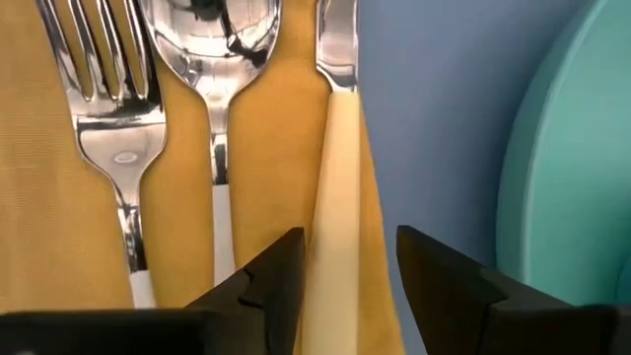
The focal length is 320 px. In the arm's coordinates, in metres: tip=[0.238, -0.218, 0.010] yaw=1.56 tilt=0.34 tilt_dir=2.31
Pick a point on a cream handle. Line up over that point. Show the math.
Cream handle: at (335, 198)
Where the gripper would land: (347, 236)
Gap right in the image ≈ -0.004 m
Gap up in the image ≈ 0.013 m
Image right, in the arm's axes = (cos(yaw), sin(yaw)) = (cos(1.56), sin(1.56)) = (0.011, 1.000)
Image up, in the arm's axes = (-sin(yaw), cos(yaw)) = (-1.000, 0.011)
Move = gap right * image right + gap up * image up = -0.004 * (0.011, 1.000) + 0.013 * (-1.000, 0.011) = (-0.013, -0.004) m
New position = tip + move = (0.238, -0.218) + (-0.013, -0.004) = (0.225, -0.222) m
Length of the move = sqrt((-0.013)^2 + (-0.004)^2) = 0.014 m
Already lined up (within 0.02 m)? 0.014 < 0.02, so yes
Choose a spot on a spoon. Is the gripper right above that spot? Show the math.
Spoon: at (212, 59)
Where the gripper would land: (347, 236)
Gap right in the image ≈ -0.043 m
Gap up in the image ≈ 0.059 m
Image right, in the arm's axes = (cos(yaw), sin(yaw)) = (cos(1.56), sin(1.56)) = (0.011, 1.000)
Image up, in the arm's axes = (-sin(yaw), cos(yaw)) = (-1.000, 0.011)
Move = gap right * image right + gap up * image up = -0.043 * (0.011, 1.000) + 0.059 * (-1.000, 0.011) = (-0.059, -0.042) m
New position = tip + move = (0.238, -0.218) + (-0.059, -0.042) = (0.179, -0.260) m
Length of the move = sqrt((-0.059)^2 + (-0.042)^2) = 0.072 m
Lined up (within 0.02 m)? 0.072 >= 0.02, so no
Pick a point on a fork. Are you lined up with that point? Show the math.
Fork: at (113, 118)
Where the gripper would land: (347, 236)
Gap right in the image ≈ -0.072 m
Gap up in the image ≈ 0.039 m
Image right, in the arm's axes = (cos(yaw), sin(yaw)) = (cos(1.56), sin(1.56)) = (0.011, 1.000)
Image up, in the arm's axes = (-sin(yaw), cos(yaw)) = (-1.000, 0.011)
Move = gap right * image right + gap up * image up = -0.072 * (0.011, 1.000) + 0.039 * (-1.000, 0.011) = (-0.040, -0.072) m
New position = tip + move = (0.238, -0.218) + (-0.040, -0.072) = (0.198, -0.290) m
Length of the move = sqrt((-0.040)^2 + (-0.072)^2) = 0.082 m
Lined up (within 0.02 m)? 0.082 >= 0.02, so no
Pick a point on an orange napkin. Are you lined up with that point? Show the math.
Orange napkin: at (39, 198)
Where the gripper would land: (347, 236)
Gap right in the image ≈ -0.095 m
Gap up in the image ≈ 0.015 m
Image right, in the arm's axes = (cos(yaw), sin(yaw)) = (cos(1.56), sin(1.56)) = (0.011, 1.000)
Image up, in the arm's axes = (-sin(yaw), cos(yaw)) = (-1.000, 0.011)
Move = gap right * image right + gap up * image up = -0.095 * (0.011, 1.000) + 0.015 * (-1.000, 0.011) = (-0.016, -0.095) m
New position = tip + move = (0.238, -0.218) + (-0.016, -0.095) = (0.222, -0.313) m
Length of the move = sqrt((-0.016)^2 + (-0.095)^2) = 0.096 m
Lined up (within 0.02 m)? 0.096 >= 0.02, so no
